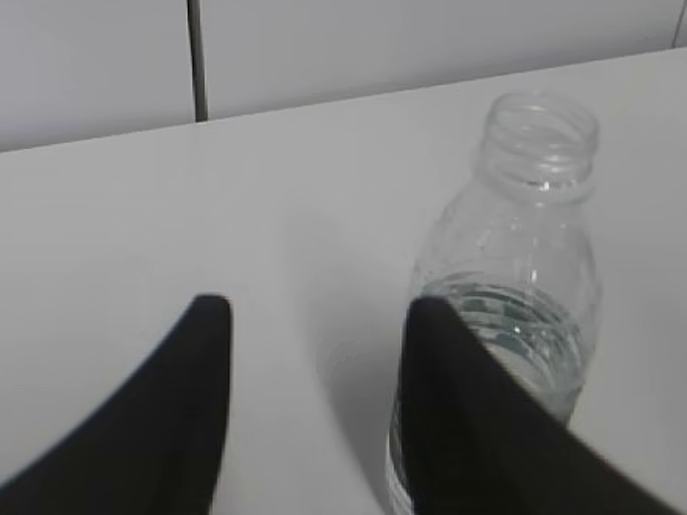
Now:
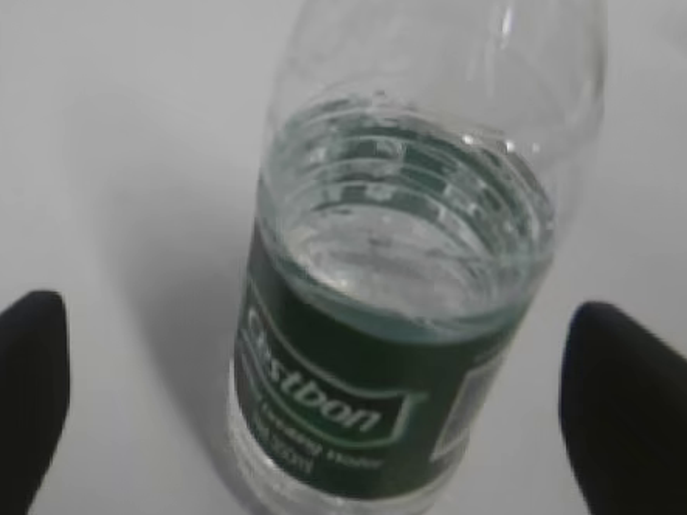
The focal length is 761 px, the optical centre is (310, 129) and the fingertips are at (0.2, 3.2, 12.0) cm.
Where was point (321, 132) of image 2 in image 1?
[447, 293]
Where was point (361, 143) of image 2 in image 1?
[474, 301]
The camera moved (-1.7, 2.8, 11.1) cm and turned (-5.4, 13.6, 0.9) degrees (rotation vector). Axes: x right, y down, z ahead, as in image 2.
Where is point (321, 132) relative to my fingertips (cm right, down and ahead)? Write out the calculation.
Match in image 1: (447, 293)
Lens distortion: small
Without the rotation = (447, 293) rotated by (5.4, -13.6, -0.9) degrees = (266, 216)
Parallax in y = 216 - 132 = 84 px
Pixels from centre = 216 - 129 = 87 px
Depth = (focal length * move down - pixels from centre * move ahead) / parallax = (761 * 2.8 - 87 * 11.1) / 84 = (2130.8 - 965.7) / 84 = 1165.1 / 84 = 13.9 cm
Right of the camera = (x - centre x) * depth / focal length = (321 - 310) * 13.9 / 761 = 0.2 cm
Down from the camera = (y - centre y) * depth / focal length = (132 - 129) * 13.9 / 761 = 0.1 cm
From the fingertips = (right, down, depth) - fingertips = (0.2, 0.1, 13.9) - (0.2, 3.2, 12.0) = (0.0, -3.1, 1.9) cm
Between the fingers? no
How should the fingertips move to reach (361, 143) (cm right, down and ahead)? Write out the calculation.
Match in image 1: (474, 301)
Lens distortion: small
Without the rotation = (474, 301) rotated by (5.4, -13.6, -0.9) degrees = (292, 223)
Parallax in y = 223 - 143 = 80 px
Pixels from centre = 223 - 129 = 94 px
Depth = (focal length * move down - pixels from centre * move ahead) / parallax = (761 * 2.8 - 94 * 11.1) / 80 = (2130.8 - 1043.4) / 80 = 1087.4 / 80 = 13.6 cm
Right of the camera = (x - centre x) * depth / focal length = (361 - 310) * 13.6 / 761 = 0.9 cm
Down from the camera = (y - centre y) * depth / focal length = (143 - 129) * 13.6 / 761 = 0.3 cm
From the fingertips = (right, down, depth) - fingertips = (0.9, 0.3, 13.6) - (0.2, 3.2, 12.0) = (0.7, -2.9, 1.6) cm
Between the fingers? no
